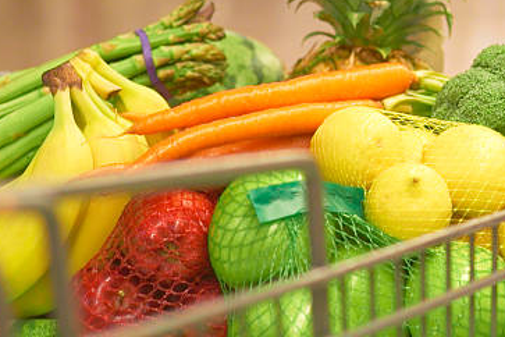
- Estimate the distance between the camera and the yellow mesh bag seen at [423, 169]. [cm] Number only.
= 91.0
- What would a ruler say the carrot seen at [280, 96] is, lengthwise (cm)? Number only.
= 18.6
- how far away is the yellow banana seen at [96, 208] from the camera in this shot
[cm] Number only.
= 94.0
